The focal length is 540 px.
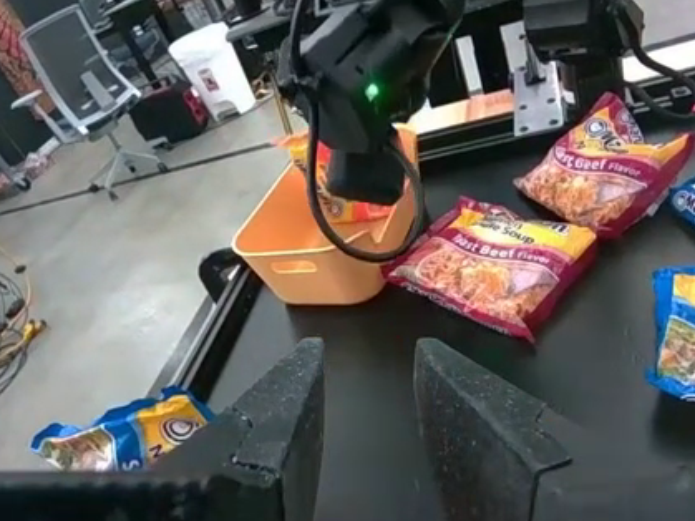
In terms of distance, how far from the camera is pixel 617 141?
18.43 inches

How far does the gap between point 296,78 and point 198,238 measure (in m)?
2.344

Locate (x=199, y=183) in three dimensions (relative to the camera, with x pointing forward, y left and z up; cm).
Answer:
(310.3, 86.4, 44.9)

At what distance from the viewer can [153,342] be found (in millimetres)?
2057

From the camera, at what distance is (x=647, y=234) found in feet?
1.405

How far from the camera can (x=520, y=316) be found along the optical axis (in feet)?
1.269

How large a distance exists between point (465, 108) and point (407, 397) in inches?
17.54

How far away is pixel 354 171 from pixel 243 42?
0.751 meters

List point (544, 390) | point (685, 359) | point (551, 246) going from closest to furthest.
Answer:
1. point (685, 359)
2. point (544, 390)
3. point (551, 246)

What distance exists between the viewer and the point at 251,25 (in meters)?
1.005

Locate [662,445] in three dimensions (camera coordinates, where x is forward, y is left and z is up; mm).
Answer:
(304, -175, -103)

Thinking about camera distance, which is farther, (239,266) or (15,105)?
(15,105)

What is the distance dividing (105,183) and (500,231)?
3599 millimetres

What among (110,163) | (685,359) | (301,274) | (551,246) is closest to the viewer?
(685,359)

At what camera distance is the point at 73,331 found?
2.345 metres

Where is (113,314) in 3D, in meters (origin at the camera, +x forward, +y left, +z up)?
(2.331, 1.039, -0.239)

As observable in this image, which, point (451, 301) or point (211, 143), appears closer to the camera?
point (451, 301)

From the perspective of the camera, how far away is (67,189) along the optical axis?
12.924 ft

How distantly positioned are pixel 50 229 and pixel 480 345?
369.3 centimetres

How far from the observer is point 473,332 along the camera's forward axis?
1.369 feet

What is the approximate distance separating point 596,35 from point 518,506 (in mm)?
530

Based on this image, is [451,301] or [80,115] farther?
[80,115]

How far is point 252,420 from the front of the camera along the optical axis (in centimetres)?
7.0
